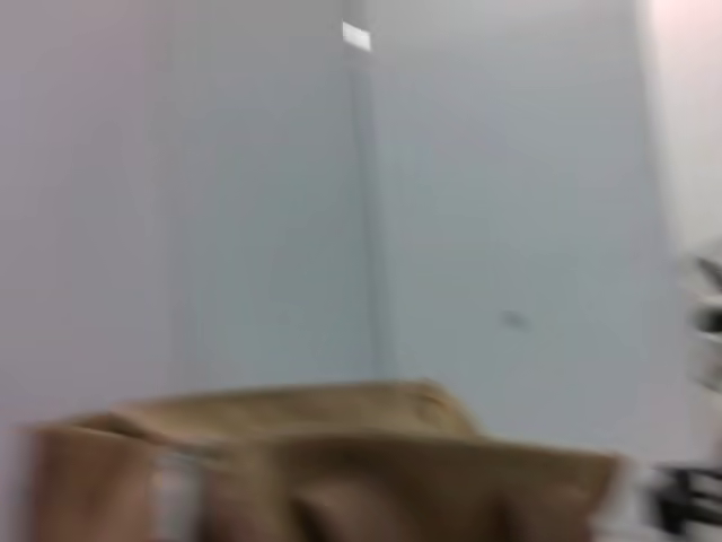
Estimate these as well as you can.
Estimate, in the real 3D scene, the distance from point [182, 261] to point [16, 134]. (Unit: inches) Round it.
That's roughly 7 inches.

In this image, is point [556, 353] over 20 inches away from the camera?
yep

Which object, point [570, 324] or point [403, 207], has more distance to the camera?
Point [403, 207] is further away.

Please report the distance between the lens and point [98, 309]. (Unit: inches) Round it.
Roughly 23 inches.

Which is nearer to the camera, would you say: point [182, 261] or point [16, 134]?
The nearer one is point [16, 134].

